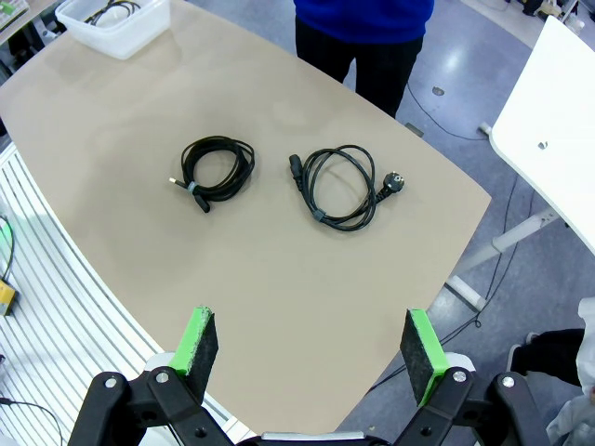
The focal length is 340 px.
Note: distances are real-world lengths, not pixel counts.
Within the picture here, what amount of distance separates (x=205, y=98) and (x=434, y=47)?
2072mm

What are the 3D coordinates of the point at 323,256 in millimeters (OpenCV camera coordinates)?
(39, 43, 535)

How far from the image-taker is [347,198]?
1.882 ft

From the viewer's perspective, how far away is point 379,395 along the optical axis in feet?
4.22

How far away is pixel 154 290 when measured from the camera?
49.7 cm

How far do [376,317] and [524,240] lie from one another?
1.51 meters

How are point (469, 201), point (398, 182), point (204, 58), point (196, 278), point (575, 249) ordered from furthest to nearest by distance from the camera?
point (575, 249) > point (204, 58) > point (469, 201) > point (398, 182) > point (196, 278)

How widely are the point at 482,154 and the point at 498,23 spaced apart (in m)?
1.73

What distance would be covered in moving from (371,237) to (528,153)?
480 millimetres

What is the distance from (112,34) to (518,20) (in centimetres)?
355.4

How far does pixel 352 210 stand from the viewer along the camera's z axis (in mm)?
566

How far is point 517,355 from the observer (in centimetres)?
126.4

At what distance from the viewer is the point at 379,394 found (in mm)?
1288

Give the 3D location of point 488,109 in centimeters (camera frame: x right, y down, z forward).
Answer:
(122.3, -78.0, 184.1)

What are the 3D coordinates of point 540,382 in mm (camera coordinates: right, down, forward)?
(1237, 779, 1279)

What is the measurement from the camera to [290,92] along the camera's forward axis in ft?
2.13

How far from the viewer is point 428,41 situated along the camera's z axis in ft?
6.70

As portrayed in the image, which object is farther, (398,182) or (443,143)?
(443,143)

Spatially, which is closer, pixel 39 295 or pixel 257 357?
pixel 257 357

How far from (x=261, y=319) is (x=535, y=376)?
5.276 ft

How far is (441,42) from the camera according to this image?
2049mm

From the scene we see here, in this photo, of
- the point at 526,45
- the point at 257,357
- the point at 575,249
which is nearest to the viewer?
the point at 257,357
